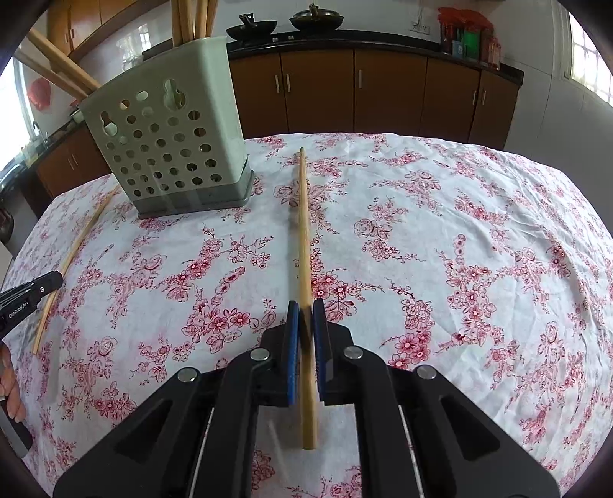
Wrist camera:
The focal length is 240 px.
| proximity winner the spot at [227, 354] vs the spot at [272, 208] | the spot at [227, 354] |
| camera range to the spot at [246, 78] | 94.6 centimetres |
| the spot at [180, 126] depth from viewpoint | 13.1 centimetres |
